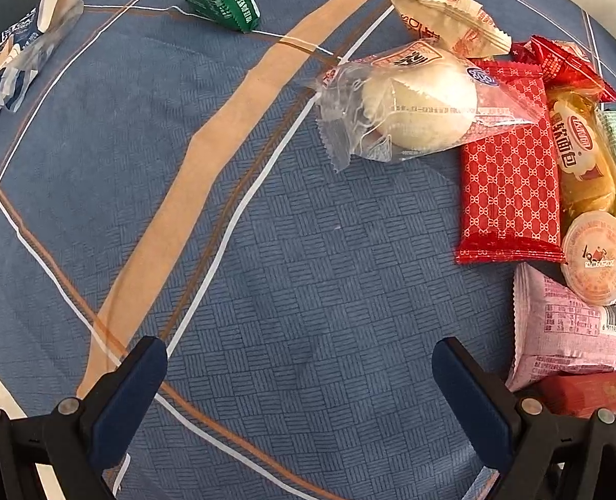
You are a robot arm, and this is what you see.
Can you tell how far the surface at (468, 29) is from the camera?
A: 10.5cm
B: 15.0cm
C: 5.1cm
D: 7.3cm
-> A
What is the true 3D distance from the surface at (459, 176) to the surface at (374, 155)?
A: 15.3cm
B: 6.1cm
C: 9.7cm
-> B
Please report the distance between the lens and the surface at (191, 66).
A: 17.1cm
B: 10.8cm
-> A
Let me know the depth of the surface at (248, 252).
A: 23.1cm
B: 14.5cm
-> B
Estimate depth: the surface at (374, 155).
A: 12.1cm
B: 23.7cm
-> A
What's the camera's distance to the surface at (459, 176)?
A: 15.0cm
B: 8.5cm
-> A
What's the distance from my viewpoint to the surface at (512, 352)?
A: 29.9cm
B: 19.8cm
C: 13.1cm
-> C
What distance is the surface at (322, 167) from the camera at?
A: 10.1cm
B: 15.2cm
-> B
